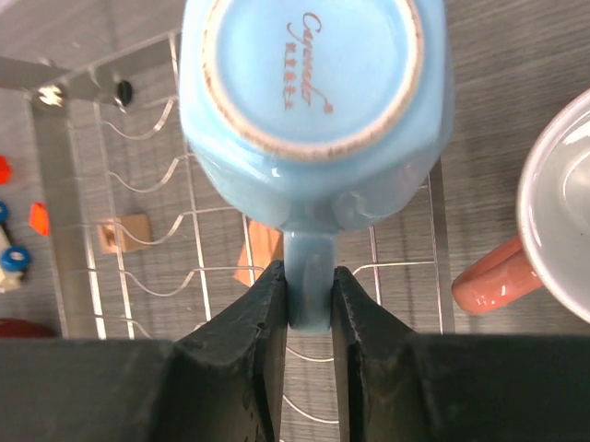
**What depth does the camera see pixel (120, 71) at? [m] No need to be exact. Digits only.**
0.33

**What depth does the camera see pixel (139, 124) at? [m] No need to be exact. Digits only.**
0.35

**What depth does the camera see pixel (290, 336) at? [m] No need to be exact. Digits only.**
0.30

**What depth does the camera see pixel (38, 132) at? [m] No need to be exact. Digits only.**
0.30

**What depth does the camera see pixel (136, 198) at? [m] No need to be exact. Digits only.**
0.37

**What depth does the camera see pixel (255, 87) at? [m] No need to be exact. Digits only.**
0.09

